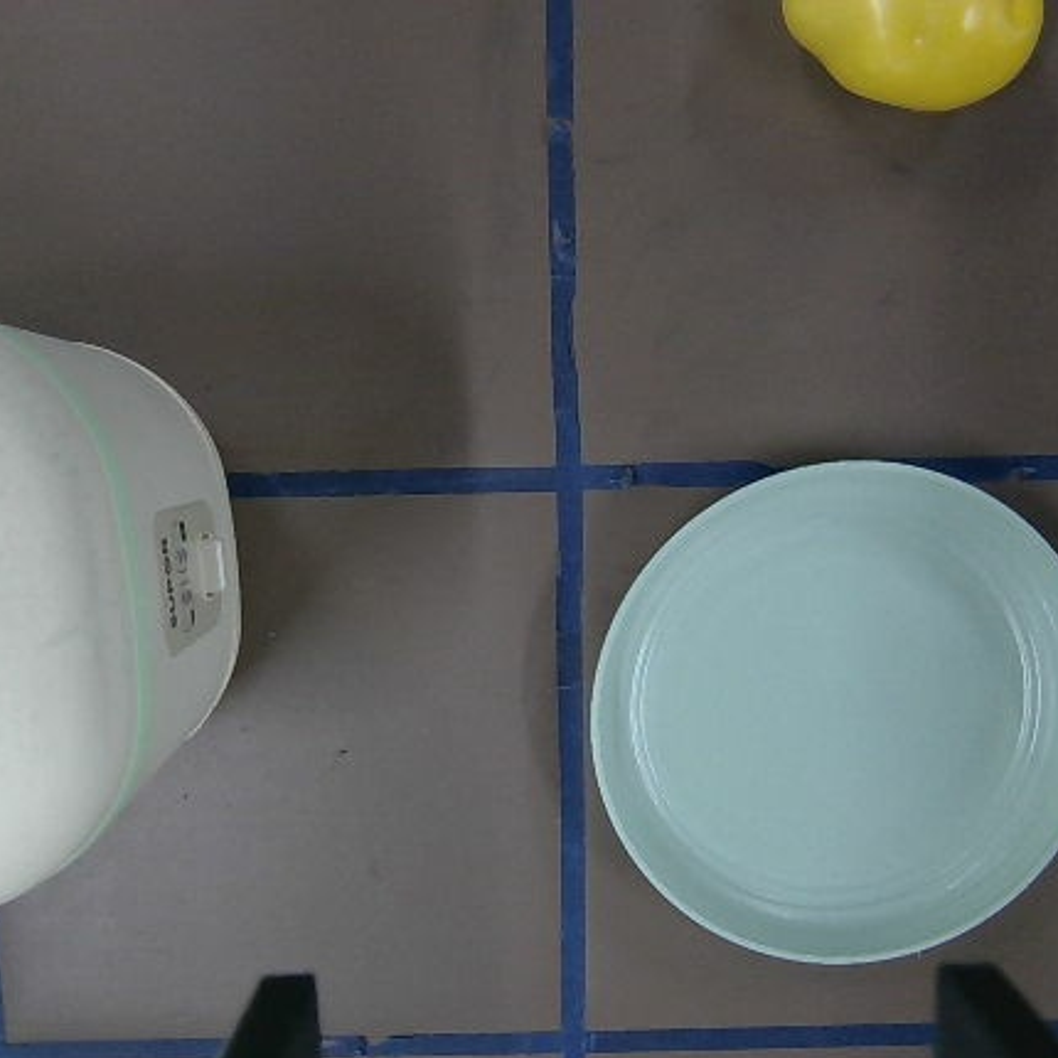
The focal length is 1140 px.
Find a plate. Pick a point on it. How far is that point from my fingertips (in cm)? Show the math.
Where the fingertips would meet: pixel (623, 1010), depth ≈ 16.0 cm
Plate: pixel (852, 690), depth ≈ 45.7 cm
Ahead = object depth − fingertip depth = 45.7 − 16.0 = 29.7 cm
Right of the fingertips ≈ 11.2 cm
Down from the fingertips ≈ -1.7 cm
Distance = √(ahead² + right² + down²) = √(29.7² + 11.2² + (-1.7)²) = 31.8 cm
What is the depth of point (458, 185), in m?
0.433
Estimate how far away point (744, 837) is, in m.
0.465
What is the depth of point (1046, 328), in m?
0.443
